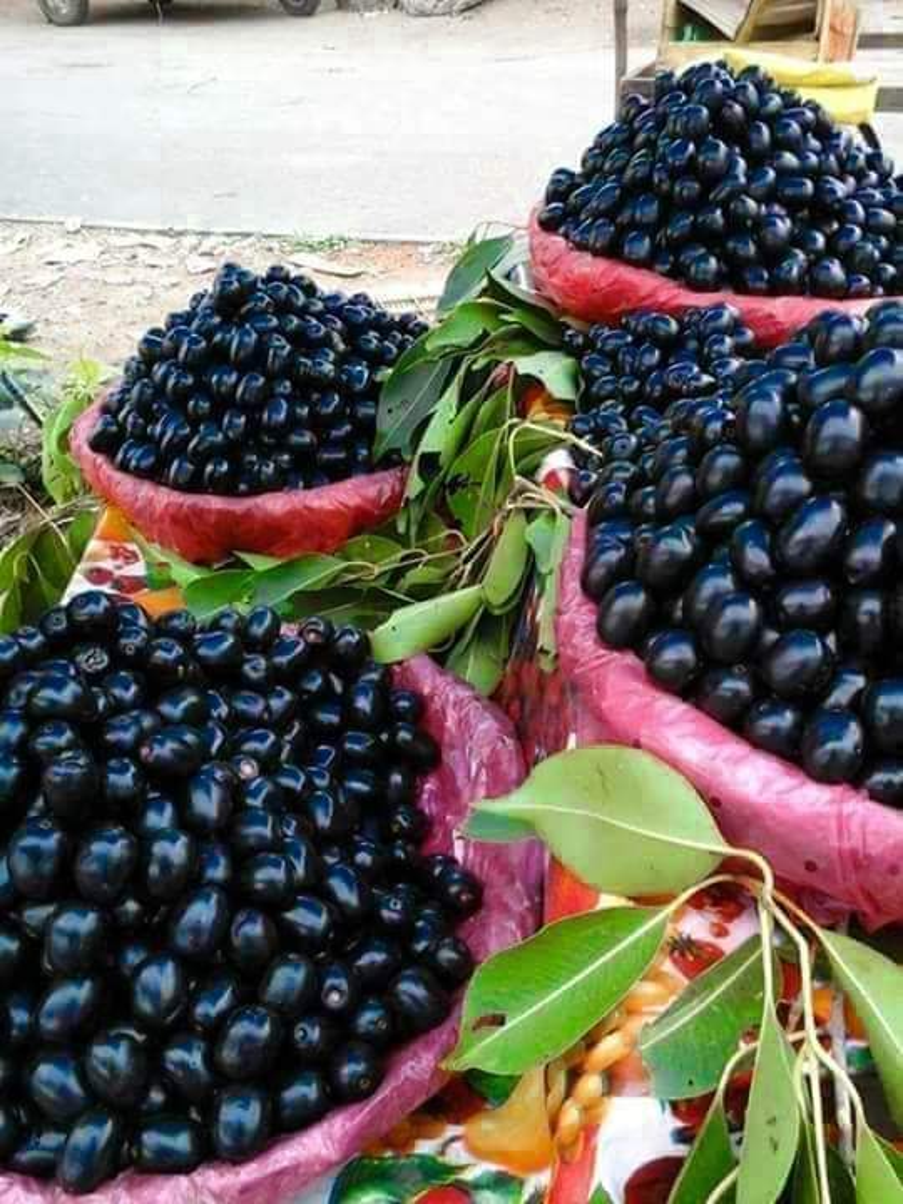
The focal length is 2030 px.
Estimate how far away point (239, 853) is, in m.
0.842
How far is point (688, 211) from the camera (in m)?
1.150
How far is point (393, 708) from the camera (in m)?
0.996
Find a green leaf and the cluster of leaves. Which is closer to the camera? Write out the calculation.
Green leaf: pixel (614, 820), depth ≈ 75.8 cm
Cluster of leaves: pixel (447, 490), depth ≈ 117.7 cm
Compare the depths: 75.8 < 117.7
Closer: green leaf
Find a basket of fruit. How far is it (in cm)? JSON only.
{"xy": [249, 422], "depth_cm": 117.4}
